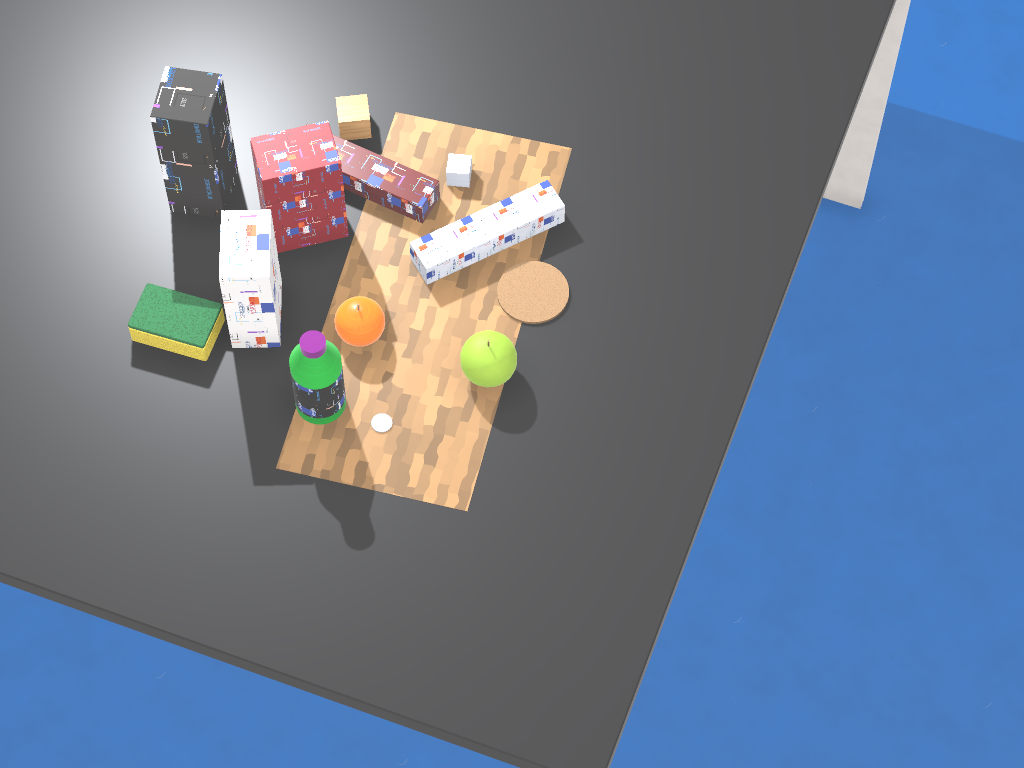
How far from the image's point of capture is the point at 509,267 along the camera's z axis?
2.908 meters

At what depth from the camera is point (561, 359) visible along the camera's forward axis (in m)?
2.844

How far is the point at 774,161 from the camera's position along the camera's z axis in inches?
117.67

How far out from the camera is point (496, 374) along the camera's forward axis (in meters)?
2.781

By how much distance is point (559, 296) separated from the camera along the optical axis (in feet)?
9.460

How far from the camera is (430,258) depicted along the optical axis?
2.870m

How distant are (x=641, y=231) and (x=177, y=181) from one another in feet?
1.879

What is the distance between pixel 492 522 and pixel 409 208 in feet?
1.423

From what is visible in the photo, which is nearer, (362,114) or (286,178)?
(286,178)

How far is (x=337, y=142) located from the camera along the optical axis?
9.694 feet

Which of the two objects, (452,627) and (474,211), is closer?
(452,627)

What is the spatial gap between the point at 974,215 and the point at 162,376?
4.747 feet

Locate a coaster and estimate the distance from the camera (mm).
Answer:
[533, 292], 2886 mm

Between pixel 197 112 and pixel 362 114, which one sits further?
pixel 362 114

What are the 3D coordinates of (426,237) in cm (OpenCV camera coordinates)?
(-10.4, -17.8, 288.5)

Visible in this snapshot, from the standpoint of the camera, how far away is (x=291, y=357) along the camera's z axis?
107.27 inches

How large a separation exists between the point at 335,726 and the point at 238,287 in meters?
0.794

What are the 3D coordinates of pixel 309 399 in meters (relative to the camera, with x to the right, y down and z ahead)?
(-0.235, 0.018, 2.748)
